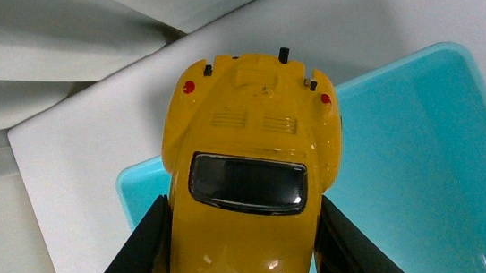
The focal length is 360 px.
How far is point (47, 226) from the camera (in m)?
0.444
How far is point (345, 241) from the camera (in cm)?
7.6
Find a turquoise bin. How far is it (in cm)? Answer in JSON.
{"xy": [399, 164], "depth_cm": 29.2}
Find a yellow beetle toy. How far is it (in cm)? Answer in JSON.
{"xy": [249, 200], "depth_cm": 8.1}
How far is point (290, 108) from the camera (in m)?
0.086
